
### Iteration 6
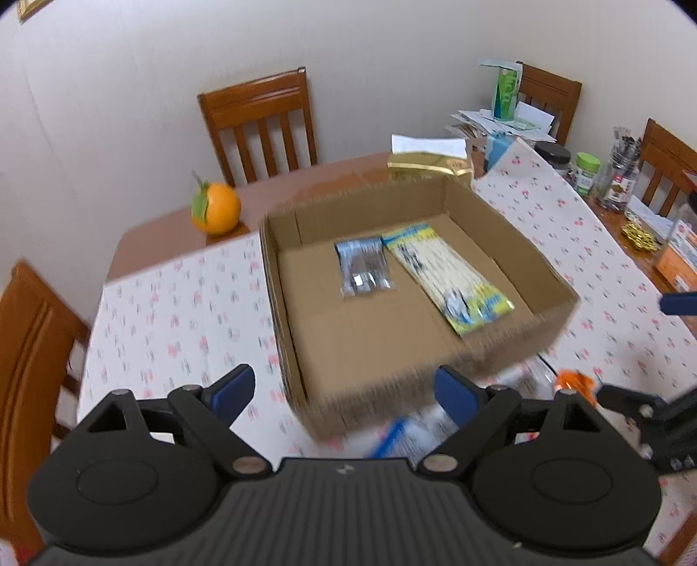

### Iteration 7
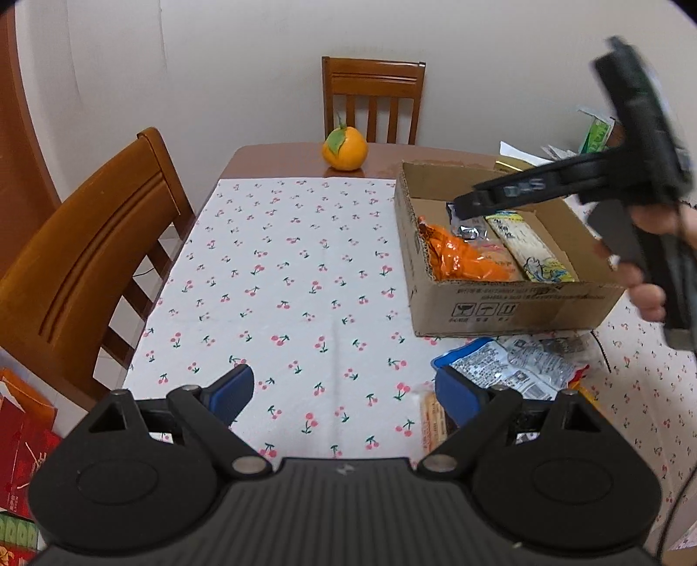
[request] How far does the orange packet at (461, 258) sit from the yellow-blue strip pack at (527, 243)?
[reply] 13.4 centimetres
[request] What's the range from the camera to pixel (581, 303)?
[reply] 27.6 centimetres, roughly.
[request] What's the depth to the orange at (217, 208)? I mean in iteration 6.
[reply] 43.3 centimetres from the camera.
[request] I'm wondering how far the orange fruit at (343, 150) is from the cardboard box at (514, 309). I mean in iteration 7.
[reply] I'd say 37.5 centimetres.
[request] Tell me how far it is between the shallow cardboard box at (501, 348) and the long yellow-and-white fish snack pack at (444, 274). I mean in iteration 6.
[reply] Roughly 12.0 centimetres.
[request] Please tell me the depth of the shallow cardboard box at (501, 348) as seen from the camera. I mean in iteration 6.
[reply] 22.2 centimetres.
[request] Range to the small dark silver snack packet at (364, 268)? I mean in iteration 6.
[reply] 34.6 centimetres from the camera.
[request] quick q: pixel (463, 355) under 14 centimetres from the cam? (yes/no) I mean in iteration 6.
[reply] no
